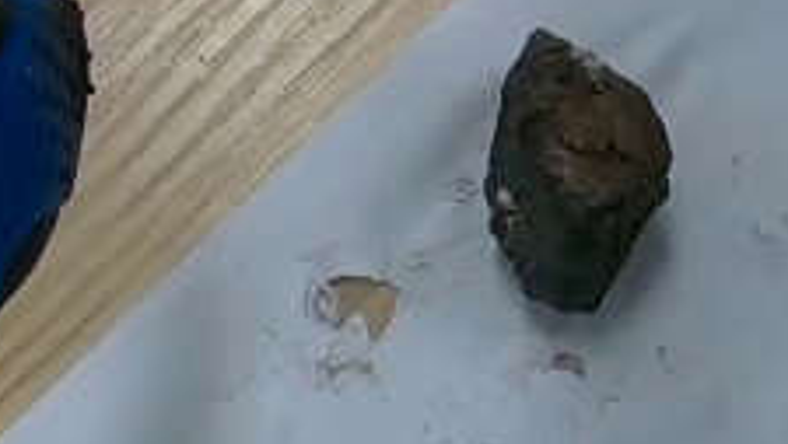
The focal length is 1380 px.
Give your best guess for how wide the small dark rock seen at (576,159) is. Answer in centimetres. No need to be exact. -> Approximately 2 centimetres.
